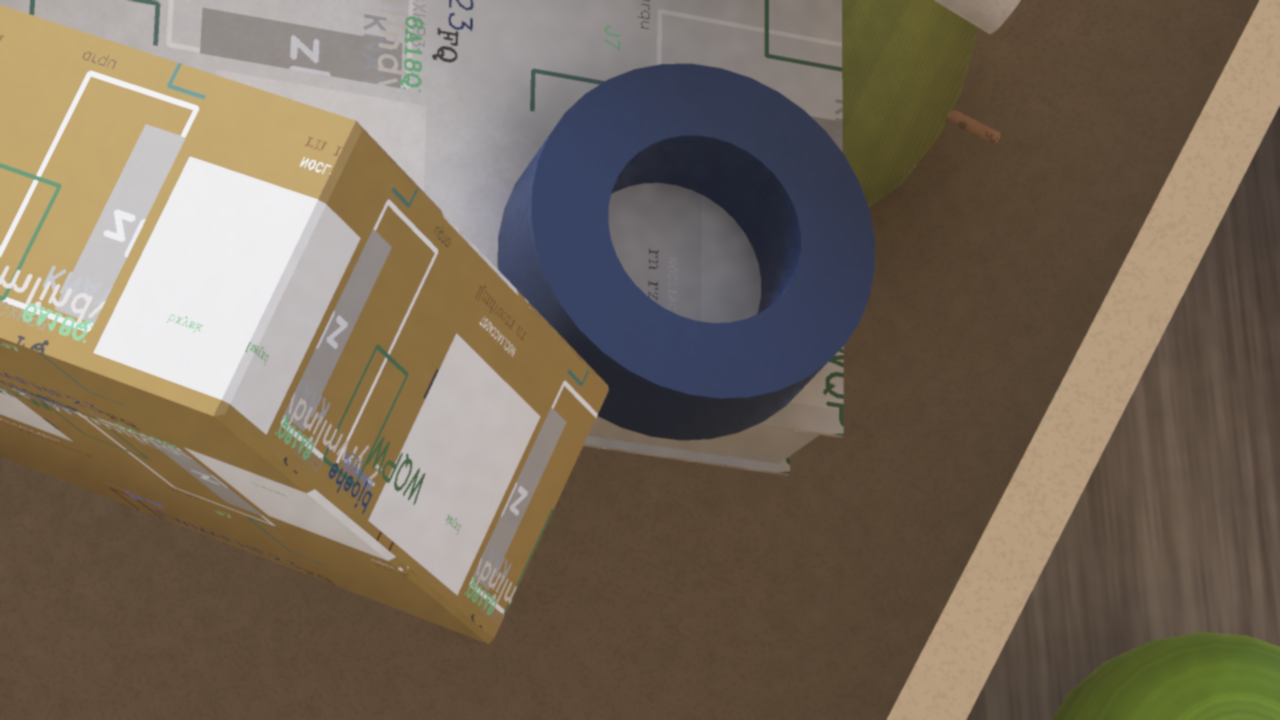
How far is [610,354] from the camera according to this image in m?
0.651

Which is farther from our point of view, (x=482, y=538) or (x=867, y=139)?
(x=867, y=139)

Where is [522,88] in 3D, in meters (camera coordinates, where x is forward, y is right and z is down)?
(0.684, -0.019, -0.044)

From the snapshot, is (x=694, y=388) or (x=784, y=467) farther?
(x=784, y=467)

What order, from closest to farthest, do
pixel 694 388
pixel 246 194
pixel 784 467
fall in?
pixel 246 194 → pixel 694 388 → pixel 784 467

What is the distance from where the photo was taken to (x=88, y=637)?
2.486 ft

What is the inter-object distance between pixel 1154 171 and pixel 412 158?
19.3 centimetres

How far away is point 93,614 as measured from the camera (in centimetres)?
75.9

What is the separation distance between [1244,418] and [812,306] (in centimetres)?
15.9

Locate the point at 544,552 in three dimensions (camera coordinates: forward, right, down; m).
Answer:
(0.771, -0.017, 0.035)

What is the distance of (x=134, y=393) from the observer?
0.488 m

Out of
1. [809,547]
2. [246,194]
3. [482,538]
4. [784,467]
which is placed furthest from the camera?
[809,547]

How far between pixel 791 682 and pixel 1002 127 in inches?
4.73

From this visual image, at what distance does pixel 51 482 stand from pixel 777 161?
6.66 inches

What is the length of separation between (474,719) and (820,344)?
0.130m

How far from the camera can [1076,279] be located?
80.1 centimetres

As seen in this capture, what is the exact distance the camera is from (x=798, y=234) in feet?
2.197

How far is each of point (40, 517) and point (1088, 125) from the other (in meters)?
0.214

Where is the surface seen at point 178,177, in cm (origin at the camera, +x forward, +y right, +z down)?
(49.2, -5.4, -2.1)

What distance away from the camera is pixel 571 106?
27.03 inches

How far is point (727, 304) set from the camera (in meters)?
0.686

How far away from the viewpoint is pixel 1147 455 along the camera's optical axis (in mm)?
792
